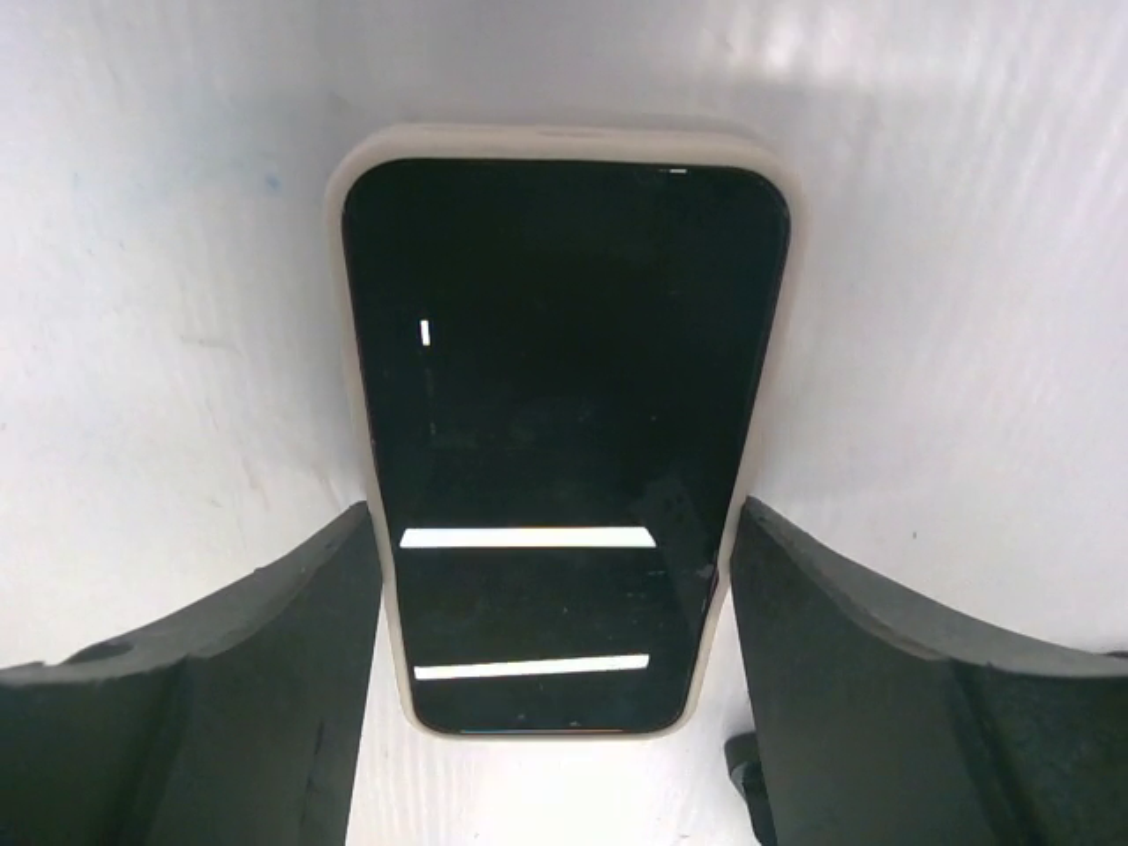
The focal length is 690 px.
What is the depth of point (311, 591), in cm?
9.8
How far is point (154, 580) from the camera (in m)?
0.178
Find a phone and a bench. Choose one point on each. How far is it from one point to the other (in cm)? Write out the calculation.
Phone: at (561, 388), depth: about 11.7 cm
Bench: at (177, 265), depth: about 12.7 cm
Gap across the image: about 7.5 cm
Depth gap = 12.7 - 11.7 = 1.0 cm
Distance = sqrt(gap across the image^2 + depth gap^2) = sqrt(7.5^2 + 1.0^2) = 7.6 cm
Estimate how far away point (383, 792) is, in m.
0.234
